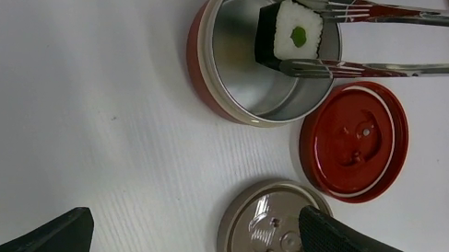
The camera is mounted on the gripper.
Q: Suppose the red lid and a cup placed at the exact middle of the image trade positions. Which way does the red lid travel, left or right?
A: left
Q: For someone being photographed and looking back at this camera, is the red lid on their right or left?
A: left
